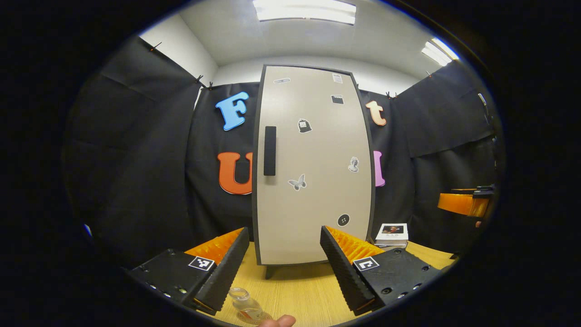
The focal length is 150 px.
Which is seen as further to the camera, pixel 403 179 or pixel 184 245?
pixel 403 179

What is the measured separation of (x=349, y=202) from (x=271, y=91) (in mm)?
492

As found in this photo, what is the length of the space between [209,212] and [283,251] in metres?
0.694

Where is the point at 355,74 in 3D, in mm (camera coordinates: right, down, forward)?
(804, -1249, 1302)

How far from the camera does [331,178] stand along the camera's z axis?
421mm

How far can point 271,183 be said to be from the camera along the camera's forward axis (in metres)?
0.404

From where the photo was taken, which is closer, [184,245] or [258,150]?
[258,150]

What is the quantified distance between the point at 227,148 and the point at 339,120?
2.450 feet

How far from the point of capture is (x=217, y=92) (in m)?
0.982

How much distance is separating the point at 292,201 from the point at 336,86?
0.507 m

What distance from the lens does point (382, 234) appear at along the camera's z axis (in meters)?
0.537

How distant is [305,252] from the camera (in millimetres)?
388

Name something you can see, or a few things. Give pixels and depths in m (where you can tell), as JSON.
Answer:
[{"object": "handle", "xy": [270, 151], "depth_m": 0.403}, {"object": "bottle", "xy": [245, 307]}, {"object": "coaster", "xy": [265, 316]}, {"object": "book", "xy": [392, 234], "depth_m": 0.510}]

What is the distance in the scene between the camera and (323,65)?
4.747ft

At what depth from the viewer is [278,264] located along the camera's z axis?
37.8cm

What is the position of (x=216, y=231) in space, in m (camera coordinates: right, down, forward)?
(-0.523, 0.544, 0.851)

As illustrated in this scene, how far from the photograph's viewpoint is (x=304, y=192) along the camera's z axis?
1.343 feet
